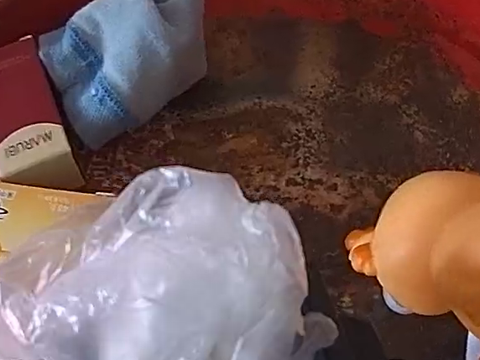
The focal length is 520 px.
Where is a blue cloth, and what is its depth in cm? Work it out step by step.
Location: (133, 47)
Endpoints: (62, 101), (203, 1)
Span in pixels = √((203 - 62)² + (101 - 1)²) = 173 px
Actual span ≈ 6.7 cm
Depth = focal length · actual span / span in pixels = 520 · 6.7 / 173 = 20.1 cm
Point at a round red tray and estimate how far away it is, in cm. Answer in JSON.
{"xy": [370, 59], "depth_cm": 23.2}
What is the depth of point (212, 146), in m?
0.209
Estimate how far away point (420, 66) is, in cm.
22.9
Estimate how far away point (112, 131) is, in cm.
19.2
